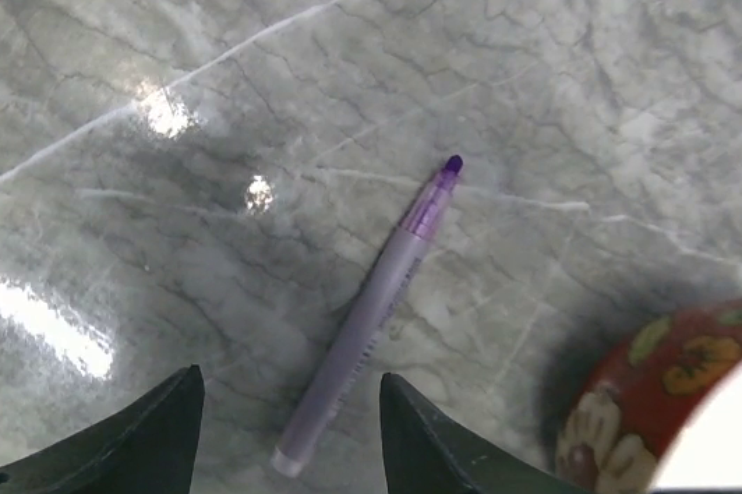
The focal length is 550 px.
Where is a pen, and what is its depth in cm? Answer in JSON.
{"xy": [403, 253], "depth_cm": 16.3}
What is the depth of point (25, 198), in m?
0.139
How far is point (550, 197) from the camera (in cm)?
16.8
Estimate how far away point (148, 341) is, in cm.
15.5
